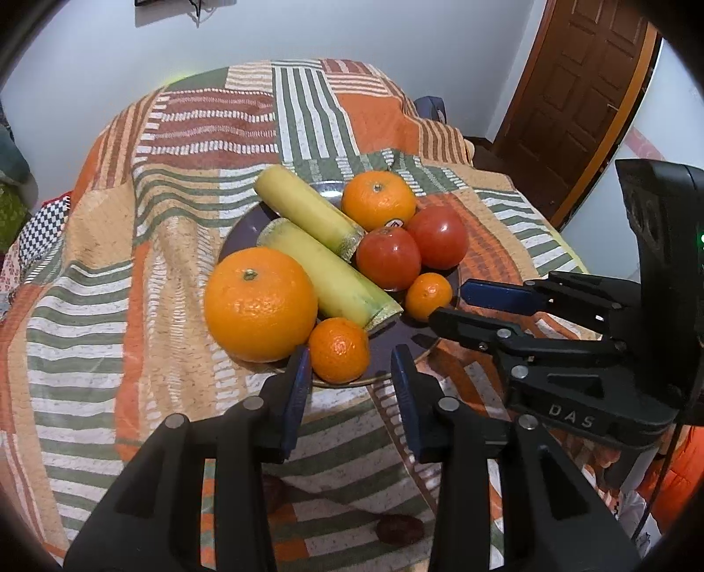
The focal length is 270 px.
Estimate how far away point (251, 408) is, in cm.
7.3
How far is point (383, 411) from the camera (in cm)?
14.9
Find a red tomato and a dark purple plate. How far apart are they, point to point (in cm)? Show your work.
Red tomato: at (438, 231), depth ≈ 18.4 cm
Dark purple plate: at (401, 328), depth ≈ 18.6 cm
Offset in the image plane ≈ 7.4 cm
Depth offset = 18.6 − 18.4 = 0.2 cm
Straight-line distance = √(offset in the image plane² + depth offset²) = √(7.4² + 0.2²) = 7.4 cm
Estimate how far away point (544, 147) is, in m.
1.383
